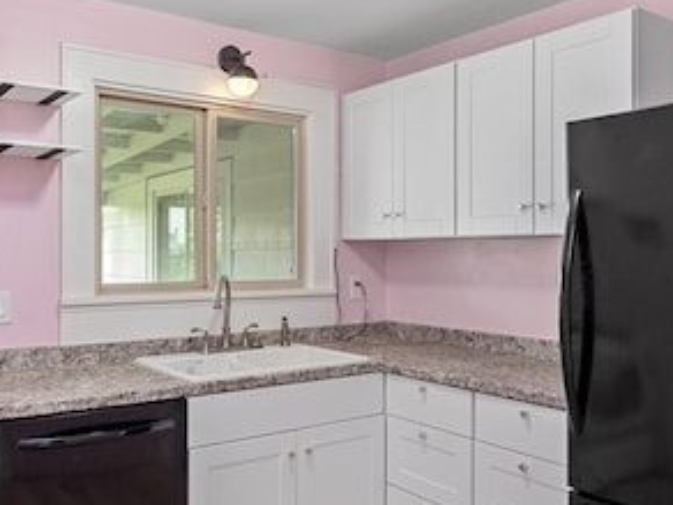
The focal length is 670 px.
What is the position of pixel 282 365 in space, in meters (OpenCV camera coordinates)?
(-0.24, 0.47, 2.82)

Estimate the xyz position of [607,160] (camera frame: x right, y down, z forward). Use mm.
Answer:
(648, -224, 1698)

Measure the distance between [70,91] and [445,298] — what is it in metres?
1.99

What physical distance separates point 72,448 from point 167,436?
0.32m

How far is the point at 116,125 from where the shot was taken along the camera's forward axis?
2857mm

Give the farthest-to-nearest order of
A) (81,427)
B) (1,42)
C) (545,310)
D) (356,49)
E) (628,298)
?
(356,49) > (545,310) > (1,42) > (81,427) > (628,298)

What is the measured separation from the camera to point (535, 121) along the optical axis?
2.62 m

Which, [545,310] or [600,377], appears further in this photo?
[545,310]

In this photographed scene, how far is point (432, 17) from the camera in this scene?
3034 mm

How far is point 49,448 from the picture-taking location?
1955mm

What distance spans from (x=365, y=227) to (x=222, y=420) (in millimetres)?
1370

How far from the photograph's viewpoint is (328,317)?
137 inches

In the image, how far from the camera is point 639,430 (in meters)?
1.64

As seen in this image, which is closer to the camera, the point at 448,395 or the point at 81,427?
the point at 81,427

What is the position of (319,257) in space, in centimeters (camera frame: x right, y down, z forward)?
(-10, 2, 345)

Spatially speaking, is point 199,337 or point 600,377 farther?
point 199,337

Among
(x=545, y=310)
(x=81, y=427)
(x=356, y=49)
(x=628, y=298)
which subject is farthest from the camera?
(x=356, y=49)

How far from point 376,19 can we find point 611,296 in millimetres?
1842

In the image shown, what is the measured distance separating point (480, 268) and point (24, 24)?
2.23 metres

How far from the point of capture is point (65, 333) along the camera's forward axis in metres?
2.61

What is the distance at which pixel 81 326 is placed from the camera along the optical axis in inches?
105

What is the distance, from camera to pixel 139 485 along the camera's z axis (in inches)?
84.3

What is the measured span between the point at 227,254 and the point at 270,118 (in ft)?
2.36
